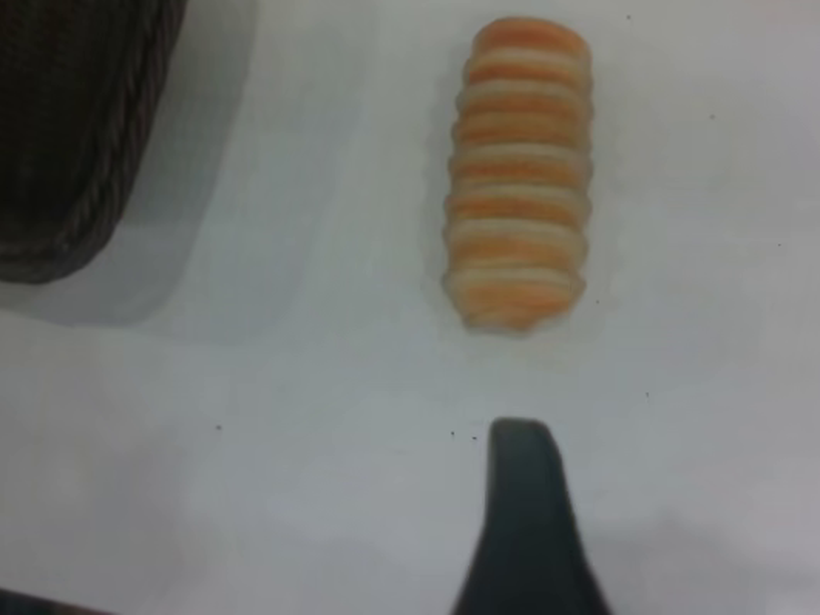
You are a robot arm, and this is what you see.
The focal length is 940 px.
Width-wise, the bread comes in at 2.4 in.
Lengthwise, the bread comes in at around 5.5 in.
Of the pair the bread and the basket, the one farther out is the basket.
